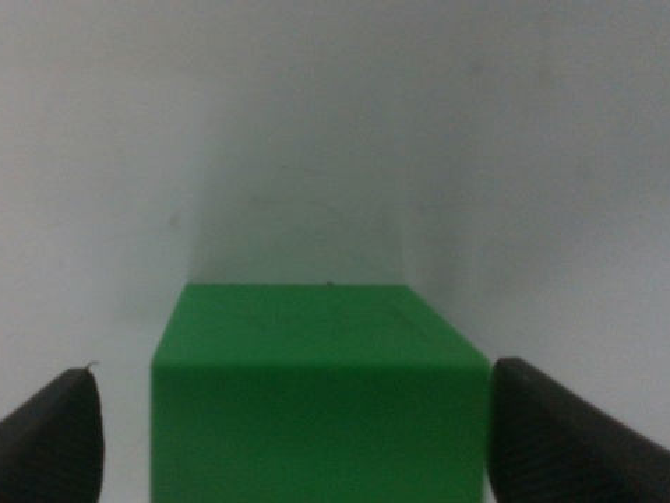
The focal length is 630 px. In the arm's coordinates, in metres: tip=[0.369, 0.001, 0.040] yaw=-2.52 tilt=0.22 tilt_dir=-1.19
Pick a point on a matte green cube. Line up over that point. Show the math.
Matte green cube: at (316, 391)
Going straight down, the gripper lands at: (297, 406)
Gap right in the picture: about 0.001 m
Gap up in the picture: about 0.012 m
Picture right, in the arm's axes = (cos(yaw), sin(yaw)) = (cos(-2.52), sin(-2.52)) = (-0.813, -0.582)
Picture up, in the arm's axes = (-sin(yaw), cos(yaw)) = (0.582, -0.813)
Move = gap right * picture right + gap up * picture up = 0.001 * (-0.813, -0.582) + 0.012 * (0.582, -0.813) = (0.006, -0.010) m
Goal = tip + move = (0.369, 0.001) + (0.006, -0.010) = (0.375, -0.009) m
Length of the move = sqrt(0.006^2 + (-0.010)^2) = 0.012 m
Lined up before the move (within 0.02 m)? 0.012 < 0.02, so yes
